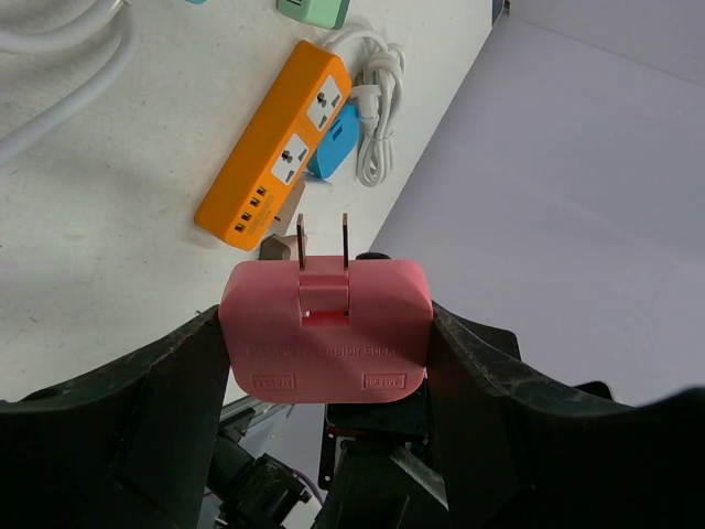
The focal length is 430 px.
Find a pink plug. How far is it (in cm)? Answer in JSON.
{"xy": [322, 327], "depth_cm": 13.3}
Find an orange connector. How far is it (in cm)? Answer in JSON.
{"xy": [304, 99], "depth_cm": 30.5}
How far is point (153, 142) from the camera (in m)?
0.251
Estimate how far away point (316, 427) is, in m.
0.837
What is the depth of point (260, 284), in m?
0.128
